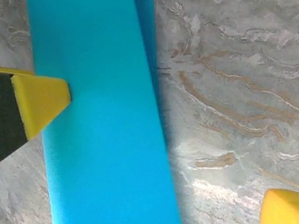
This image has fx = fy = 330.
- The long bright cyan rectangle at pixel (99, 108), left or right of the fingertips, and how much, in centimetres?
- Left 1.4 cm
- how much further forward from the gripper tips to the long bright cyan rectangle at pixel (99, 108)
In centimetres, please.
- Roughly 10.7 cm
